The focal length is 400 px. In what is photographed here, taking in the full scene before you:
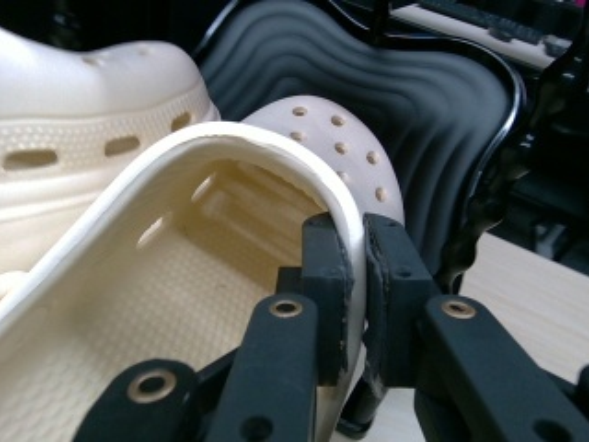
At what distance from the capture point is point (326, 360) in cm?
7.7

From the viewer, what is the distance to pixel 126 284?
0.156 metres

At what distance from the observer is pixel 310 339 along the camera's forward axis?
0.063m

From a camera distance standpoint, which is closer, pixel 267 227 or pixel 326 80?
pixel 267 227

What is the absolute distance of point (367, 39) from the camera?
35.7 cm

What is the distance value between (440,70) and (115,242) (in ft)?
1.013

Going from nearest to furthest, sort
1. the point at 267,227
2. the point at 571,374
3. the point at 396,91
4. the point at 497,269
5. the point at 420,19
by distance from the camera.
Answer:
the point at 267,227, the point at 396,91, the point at 571,374, the point at 497,269, the point at 420,19

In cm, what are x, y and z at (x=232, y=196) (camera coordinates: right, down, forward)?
(-2.8, -1.1, 18.4)

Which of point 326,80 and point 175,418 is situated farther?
point 326,80

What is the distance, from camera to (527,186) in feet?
3.904

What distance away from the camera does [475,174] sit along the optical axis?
0.960ft

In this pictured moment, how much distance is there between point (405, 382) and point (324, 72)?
31.7 centimetres

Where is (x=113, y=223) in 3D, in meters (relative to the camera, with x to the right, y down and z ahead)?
(-0.054, 0.001, 0.121)

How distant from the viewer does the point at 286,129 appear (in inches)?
6.61

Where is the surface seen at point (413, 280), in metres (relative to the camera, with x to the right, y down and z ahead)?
(0.023, 0.011, 0.075)

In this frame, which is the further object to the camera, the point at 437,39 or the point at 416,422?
the point at 437,39

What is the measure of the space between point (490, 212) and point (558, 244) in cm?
142.2

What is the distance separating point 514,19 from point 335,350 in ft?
5.805

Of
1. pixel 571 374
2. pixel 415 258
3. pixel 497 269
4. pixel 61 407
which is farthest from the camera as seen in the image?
pixel 497 269

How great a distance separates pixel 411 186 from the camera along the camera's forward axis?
0.307 m

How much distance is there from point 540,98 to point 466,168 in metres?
0.160

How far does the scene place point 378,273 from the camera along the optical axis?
0.270ft

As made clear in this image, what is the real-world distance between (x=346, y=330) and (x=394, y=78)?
12.10 inches
